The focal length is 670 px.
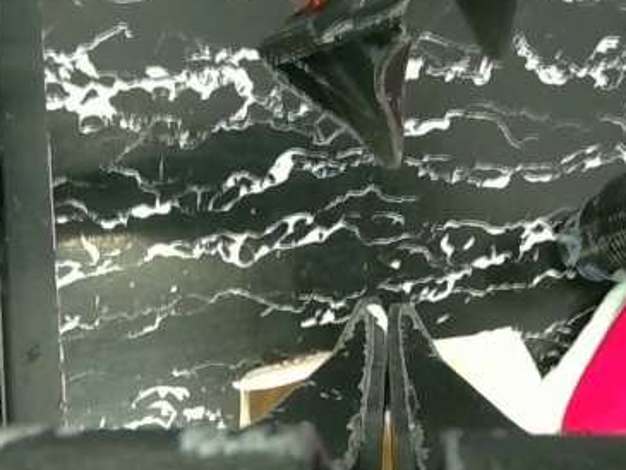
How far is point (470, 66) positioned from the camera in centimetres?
60.4

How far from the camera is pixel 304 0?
0.289 meters

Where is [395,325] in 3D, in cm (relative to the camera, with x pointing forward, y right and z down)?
(12.9, 1.6, 1.7)

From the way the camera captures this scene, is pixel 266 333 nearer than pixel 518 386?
No

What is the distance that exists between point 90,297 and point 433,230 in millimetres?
274

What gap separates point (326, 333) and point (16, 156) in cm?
27.0

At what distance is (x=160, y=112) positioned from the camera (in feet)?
1.819

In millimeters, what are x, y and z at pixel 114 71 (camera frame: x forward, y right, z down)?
(556, -157, -131)

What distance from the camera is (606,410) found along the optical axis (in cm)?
49.9

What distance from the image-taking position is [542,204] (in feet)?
1.916

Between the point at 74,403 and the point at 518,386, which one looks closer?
the point at 518,386

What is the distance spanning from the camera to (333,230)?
55.3 centimetres

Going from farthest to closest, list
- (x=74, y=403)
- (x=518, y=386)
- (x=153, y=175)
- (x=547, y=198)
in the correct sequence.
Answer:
(x=547, y=198), (x=153, y=175), (x=74, y=403), (x=518, y=386)

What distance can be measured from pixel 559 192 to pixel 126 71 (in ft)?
1.265

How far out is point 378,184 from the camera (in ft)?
1.858

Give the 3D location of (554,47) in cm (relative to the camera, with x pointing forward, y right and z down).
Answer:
(62.2, 23.3, -18.1)

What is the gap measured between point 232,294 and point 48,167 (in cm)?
16.8

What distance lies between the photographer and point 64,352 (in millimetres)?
507

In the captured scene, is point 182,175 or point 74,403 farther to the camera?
point 182,175

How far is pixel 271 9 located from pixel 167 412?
13.47 inches

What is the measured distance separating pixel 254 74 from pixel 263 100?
2.4 cm

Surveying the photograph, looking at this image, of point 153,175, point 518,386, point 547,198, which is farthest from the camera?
point 547,198

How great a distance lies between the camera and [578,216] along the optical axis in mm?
528
